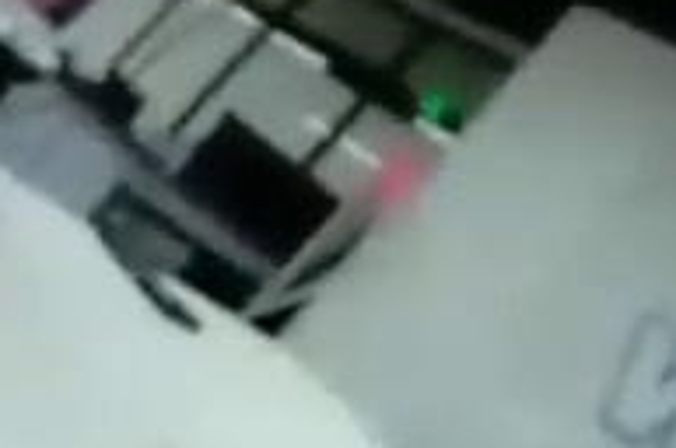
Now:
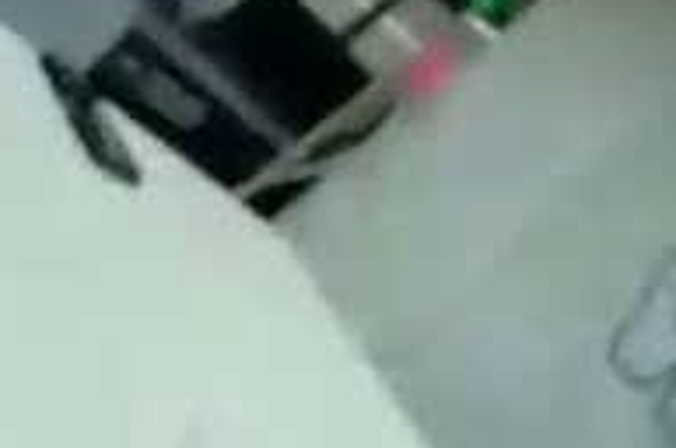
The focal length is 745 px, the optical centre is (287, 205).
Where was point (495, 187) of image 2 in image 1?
[472, 283]
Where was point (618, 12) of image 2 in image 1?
[565, 98]
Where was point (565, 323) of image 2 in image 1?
[556, 398]
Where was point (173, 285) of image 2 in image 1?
[249, 404]
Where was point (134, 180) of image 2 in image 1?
[196, 325]
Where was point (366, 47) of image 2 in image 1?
[327, 171]
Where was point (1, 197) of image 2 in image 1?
[130, 351]
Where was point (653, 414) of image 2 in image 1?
out of view
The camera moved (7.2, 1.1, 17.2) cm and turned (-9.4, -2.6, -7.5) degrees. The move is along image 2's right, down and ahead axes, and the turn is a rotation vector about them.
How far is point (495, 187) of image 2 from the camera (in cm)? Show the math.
Same point in image 1: (472, 283)
Lens distortion: small
Corrected for the turn = (472, 283) rotated by (9.4, 2.6, 7.5) degrees = (503, 187)
Parallax in x = 503 - 495 = 8 px, too small to triangulate
Depth by eye ~ 272.2 cm
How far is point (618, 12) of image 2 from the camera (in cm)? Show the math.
Same point in image 1: (565, 98)
Lens distortion: too large to triangulate
Depth by eye ~ 273.3 cm
